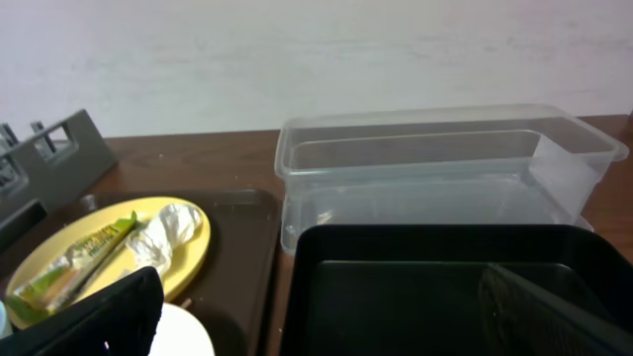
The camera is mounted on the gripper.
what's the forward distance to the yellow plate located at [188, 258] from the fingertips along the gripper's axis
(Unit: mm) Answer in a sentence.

Measured along the approach axis, the fingertips are short of the yellow plate located at [188, 258] by 196 millimeters.

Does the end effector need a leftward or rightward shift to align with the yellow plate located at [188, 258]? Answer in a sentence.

Relative to my fingers, the yellow plate located at [188, 258] is on my left.

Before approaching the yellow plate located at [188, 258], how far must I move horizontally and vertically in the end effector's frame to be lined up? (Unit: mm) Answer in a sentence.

In the gripper's own frame, pointing the fingers straight at the yellow plate located at [188, 258] calls for a shift of 132 millimeters left and 146 millimeters down.

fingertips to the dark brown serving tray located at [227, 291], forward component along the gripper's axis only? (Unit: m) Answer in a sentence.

The along-axis distance from the fingertips to the dark brown serving tray located at [227, 291] works out to 0.16 meters.

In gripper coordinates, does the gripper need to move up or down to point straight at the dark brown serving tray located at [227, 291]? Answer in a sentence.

In gripper coordinates, pointing straight at the dark brown serving tray located at [227, 291] requires the gripper to move down.

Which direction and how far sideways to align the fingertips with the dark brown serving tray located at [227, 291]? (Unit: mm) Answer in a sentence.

The left/right displacement of the dark brown serving tray located at [227, 291] relative to the tool tip is 81 millimeters left.

